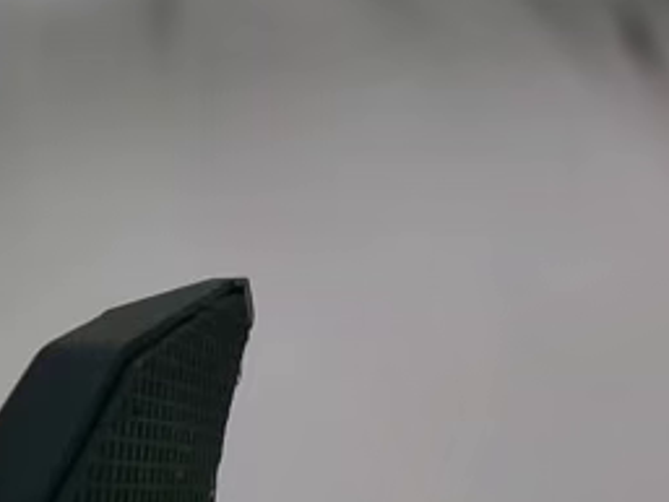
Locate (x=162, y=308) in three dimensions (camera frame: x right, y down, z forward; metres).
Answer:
(-0.015, 0.005, 0.093)

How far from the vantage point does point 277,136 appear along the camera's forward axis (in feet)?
0.999

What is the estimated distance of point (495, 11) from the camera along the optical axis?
0.342 meters

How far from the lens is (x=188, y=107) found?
1.020 ft

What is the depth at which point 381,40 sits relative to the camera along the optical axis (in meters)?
0.332

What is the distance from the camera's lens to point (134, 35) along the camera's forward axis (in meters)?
0.329

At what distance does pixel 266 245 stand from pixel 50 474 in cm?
21.1

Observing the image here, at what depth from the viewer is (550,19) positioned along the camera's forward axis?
34.1 centimetres

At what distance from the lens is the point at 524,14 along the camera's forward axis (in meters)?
0.342

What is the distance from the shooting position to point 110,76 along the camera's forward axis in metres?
0.317

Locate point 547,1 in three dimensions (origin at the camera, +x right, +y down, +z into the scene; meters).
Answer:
(0.075, -0.087, 0.347)

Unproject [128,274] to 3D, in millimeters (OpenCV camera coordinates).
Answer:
(-51, 6, 272)

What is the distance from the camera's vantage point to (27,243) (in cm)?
27.8
